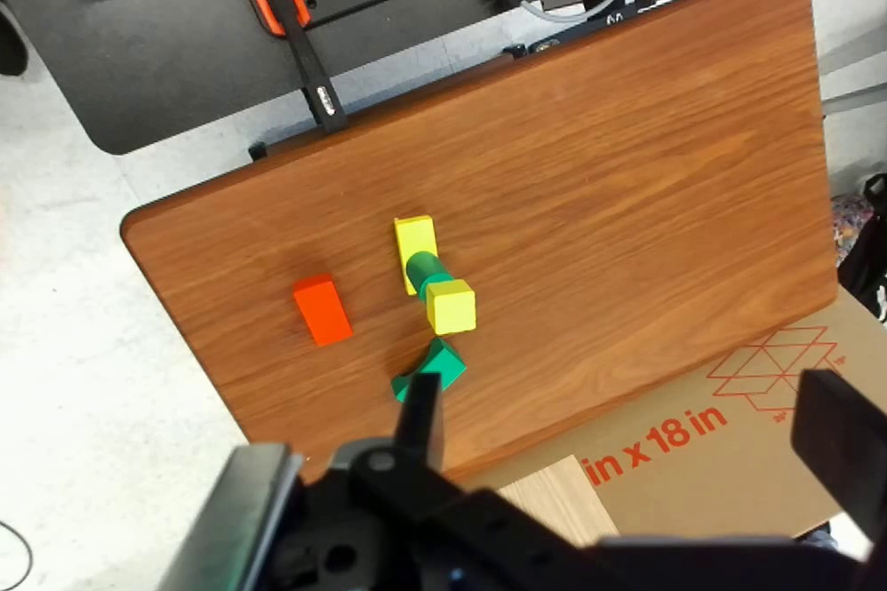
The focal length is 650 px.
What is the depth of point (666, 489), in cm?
58.8
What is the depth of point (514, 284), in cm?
59.5
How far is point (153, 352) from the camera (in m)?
1.210
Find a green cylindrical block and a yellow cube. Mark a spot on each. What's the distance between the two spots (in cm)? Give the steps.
Green cylindrical block: at (427, 272), depth ~ 50.3 cm
Yellow cube: at (451, 299), depth ~ 46.8 cm
Offset in the image plane ~ 3.1 cm
Depth offset = 50.3 - 46.8 = 3.5 cm
Distance = sqrt(offset in the image plane**2 + depth offset**2) = sqrt(3.1**2 + 3.5**2) = 4.7 cm
